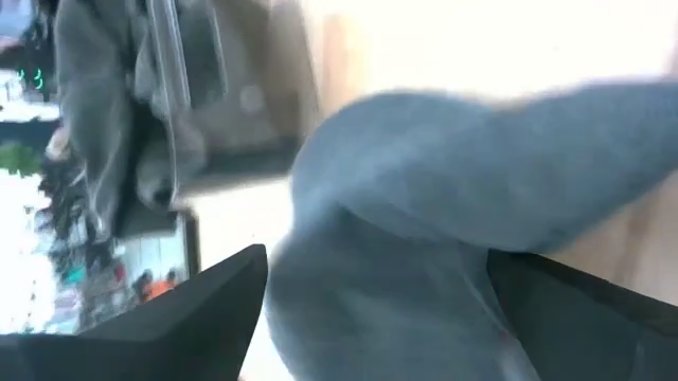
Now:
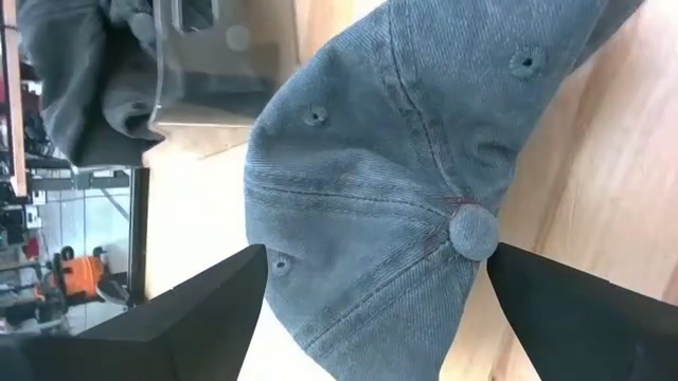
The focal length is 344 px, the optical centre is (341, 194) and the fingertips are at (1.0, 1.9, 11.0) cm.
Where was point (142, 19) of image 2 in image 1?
[158, 98]
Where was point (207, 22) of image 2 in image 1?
[217, 93]
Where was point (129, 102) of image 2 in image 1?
[157, 176]
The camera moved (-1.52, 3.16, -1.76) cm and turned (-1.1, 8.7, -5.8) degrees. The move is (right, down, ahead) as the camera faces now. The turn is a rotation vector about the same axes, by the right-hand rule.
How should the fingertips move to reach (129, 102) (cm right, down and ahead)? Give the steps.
In image 1: (157, 176)
Lens distortion: small
Without the rotation = (157, 176) rotated by (1.1, -8.7, 5.8) degrees = (86, 144)
Parallax in x = 86 - 129 = -43 px
Pixels from centre = 86 - 341 = -255 px
Depth = (focal length * move right - pixels from centre * move ahead) / parallax = (344 * (-1.52) - (-255) * (-1.76)) / (-43) = (-522.88 - 448.8) / (-43) = -971.68 / (-43) = 22.6 cm
Right of the camera: about -14.1 cm
Down from the camera: about -6.1 cm
Offset = (right, down, depth) - fingertips = (-14.1, -6.1, 22.6) - (1.0, 1.9, 11.0) = (-15.1, -8.0, 11.6) cm
Is that point where the fingertips would close? no
